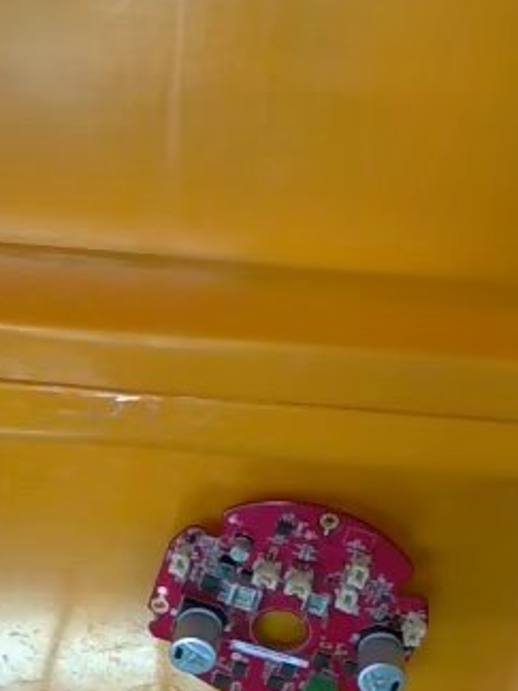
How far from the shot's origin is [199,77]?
24.4cm

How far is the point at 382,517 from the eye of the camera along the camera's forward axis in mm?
281

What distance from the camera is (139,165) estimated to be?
253 millimetres

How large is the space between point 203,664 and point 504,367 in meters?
0.150

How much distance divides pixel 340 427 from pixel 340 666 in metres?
0.127

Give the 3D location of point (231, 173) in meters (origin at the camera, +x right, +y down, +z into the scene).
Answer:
(-0.008, -0.051, 0.252)

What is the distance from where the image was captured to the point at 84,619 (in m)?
0.301

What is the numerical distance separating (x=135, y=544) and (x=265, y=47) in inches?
6.60

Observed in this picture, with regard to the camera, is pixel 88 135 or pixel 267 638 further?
pixel 267 638

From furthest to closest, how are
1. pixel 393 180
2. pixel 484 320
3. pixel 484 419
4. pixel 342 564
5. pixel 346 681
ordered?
1. pixel 346 681
2. pixel 342 564
3. pixel 393 180
4. pixel 484 320
5. pixel 484 419

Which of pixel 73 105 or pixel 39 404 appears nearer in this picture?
pixel 39 404

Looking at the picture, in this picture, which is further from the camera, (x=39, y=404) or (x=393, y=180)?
(x=393, y=180)

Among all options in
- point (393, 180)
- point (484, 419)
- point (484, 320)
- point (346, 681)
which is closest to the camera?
point (484, 419)

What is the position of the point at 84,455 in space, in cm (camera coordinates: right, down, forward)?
(-5.8, 3.6, 28.1)

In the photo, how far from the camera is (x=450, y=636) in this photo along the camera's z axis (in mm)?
294

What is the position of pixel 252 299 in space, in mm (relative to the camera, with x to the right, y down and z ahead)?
(-2, -13, 232)

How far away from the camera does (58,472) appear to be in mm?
284

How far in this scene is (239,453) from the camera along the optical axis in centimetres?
21.0

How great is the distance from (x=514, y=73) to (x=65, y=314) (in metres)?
0.144

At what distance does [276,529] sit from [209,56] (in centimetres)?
14.7

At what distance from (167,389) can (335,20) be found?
0.383 feet

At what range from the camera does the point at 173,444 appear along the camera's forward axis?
0.688 ft

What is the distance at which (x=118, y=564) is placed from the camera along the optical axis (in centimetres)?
29.3
